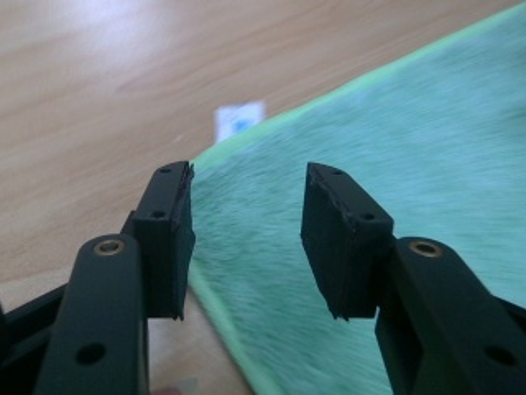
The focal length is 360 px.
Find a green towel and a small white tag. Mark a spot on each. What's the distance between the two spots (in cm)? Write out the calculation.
Green towel: pixel (446, 129), depth ≈ 16.3 cm
Small white tag: pixel (239, 117), depth ≈ 15.8 cm
Gap across the image ≈ 9.5 cm
Depth gap = 16.3 - 15.8 = 0.5 cm
Distance = √(gap across the image² + depth gap²) = √(9.5² + 0.5²) = 9.5 cm
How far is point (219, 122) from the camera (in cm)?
15.6
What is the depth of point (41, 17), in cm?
18.0
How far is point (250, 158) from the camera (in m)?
0.149
